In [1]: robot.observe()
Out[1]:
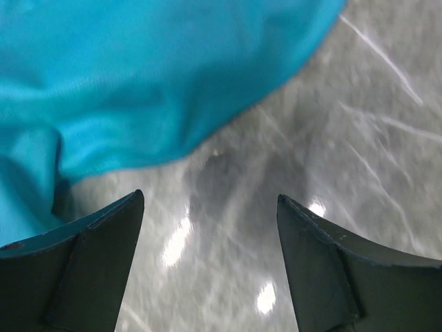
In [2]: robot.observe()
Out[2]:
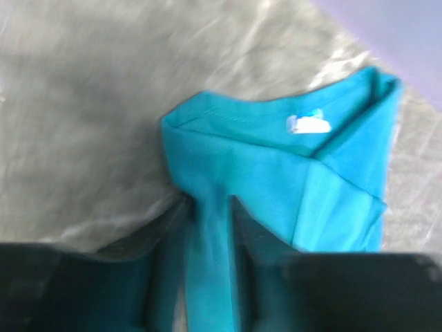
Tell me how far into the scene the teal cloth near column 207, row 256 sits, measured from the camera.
Roughly 161 millimetres
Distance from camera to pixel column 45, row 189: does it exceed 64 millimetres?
Yep
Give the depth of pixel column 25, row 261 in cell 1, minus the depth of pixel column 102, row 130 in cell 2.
-66 millimetres
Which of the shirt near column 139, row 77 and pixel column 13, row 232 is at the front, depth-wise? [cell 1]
The shirt near column 139, row 77
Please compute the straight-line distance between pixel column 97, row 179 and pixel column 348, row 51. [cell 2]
Roughly 197 millimetres
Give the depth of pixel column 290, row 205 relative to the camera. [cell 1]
Roughly 124 millimetres
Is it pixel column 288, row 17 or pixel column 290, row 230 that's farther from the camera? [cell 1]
Pixel column 288, row 17
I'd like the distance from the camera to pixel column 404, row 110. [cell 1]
Roughly 170 millimetres
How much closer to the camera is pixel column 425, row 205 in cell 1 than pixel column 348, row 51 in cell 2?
32 millimetres
